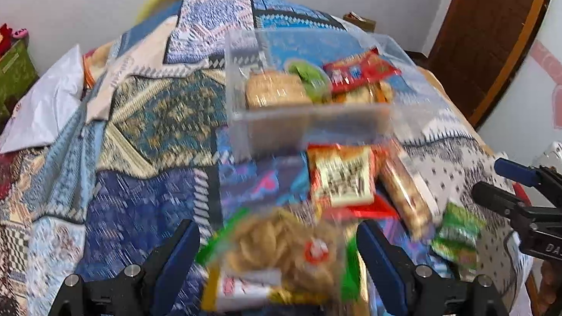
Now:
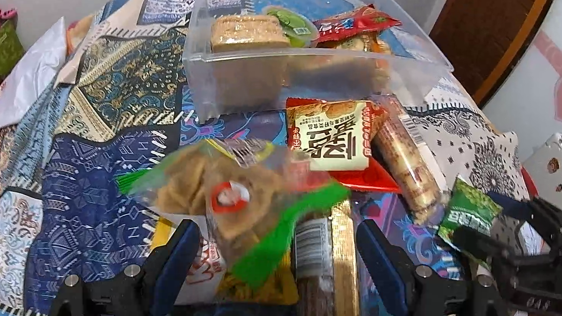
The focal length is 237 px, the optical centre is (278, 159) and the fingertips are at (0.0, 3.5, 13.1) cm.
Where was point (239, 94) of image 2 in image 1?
[269, 141]
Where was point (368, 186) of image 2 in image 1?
[374, 215]
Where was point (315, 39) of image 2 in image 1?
[329, 91]
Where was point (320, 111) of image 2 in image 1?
[335, 155]
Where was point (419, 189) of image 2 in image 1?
[414, 213]
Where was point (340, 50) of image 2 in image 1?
[350, 101]
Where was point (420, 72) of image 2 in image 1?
[419, 109]
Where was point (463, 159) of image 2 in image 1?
[454, 184]
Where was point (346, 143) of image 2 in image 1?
[356, 182]
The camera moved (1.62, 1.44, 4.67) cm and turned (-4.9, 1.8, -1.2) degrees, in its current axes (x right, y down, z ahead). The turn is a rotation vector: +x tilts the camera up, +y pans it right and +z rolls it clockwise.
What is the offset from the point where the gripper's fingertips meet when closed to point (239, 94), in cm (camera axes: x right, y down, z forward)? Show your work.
Match in image 1: (269, 141)
Lens distortion: too large to triangulate
Estimated depth ≈ 18.3 cm
Right of the camera ≈ -3.1 cm
Down from the camera ≈ -5.2 cm
Offset = (right, down, depth) − fingertips = (-3.1, -5.2, 18.3) − (0.0, 3.5, 13.1) = (-3.1, -8.7, 5.2) cm
Between the fingers? no
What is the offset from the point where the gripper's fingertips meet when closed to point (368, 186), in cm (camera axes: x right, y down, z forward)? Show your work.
Match in image 1: (374, 215)
Lens distortion: small
Without the rotation = (374, 215) rotated by (4.9, -1.8, 1.2) degrees = (363, 195)
Parallax in y = 195 − 186 = 9 px, too small to triangulate
Estimated depth ≈ 12.7 cm
Right of the camera ≈ 5.1 cm
Down from the camera ≈ 1.5 cm
Offset = (right, down, depth) − fingertips = (5.1, 1.5, 12.7) − (0.0, 3.5, 13.1) = (5.1, -2.0, -0.4) cm
Between the fingers? no
